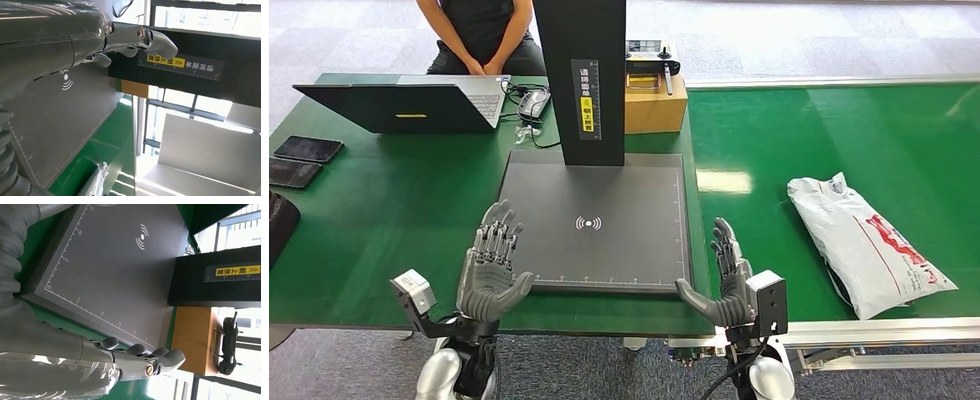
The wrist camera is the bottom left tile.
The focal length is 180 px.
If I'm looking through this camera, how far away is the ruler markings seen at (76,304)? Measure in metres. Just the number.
0.246
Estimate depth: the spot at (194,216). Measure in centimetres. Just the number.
74.4
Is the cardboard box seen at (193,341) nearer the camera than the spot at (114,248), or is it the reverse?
spot at (114,248)
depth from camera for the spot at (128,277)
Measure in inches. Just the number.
13.3
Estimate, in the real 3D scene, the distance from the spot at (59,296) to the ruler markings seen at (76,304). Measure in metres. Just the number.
0.027
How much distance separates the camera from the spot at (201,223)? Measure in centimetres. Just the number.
69.4
